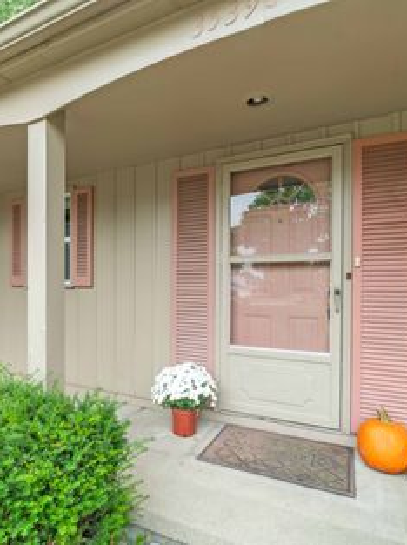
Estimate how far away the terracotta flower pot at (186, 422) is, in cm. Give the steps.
Opposite edges: (185, 409), (185, 437)
Real size ≈ 22.1 cm
Size in pixels = 437 − 409 = 28 px
Focal length ≈ 350 px
Distance from the camera = focal length × real size ÷ size in pixels = 350 × 22.1 ÷ 28 = 276.3 cm
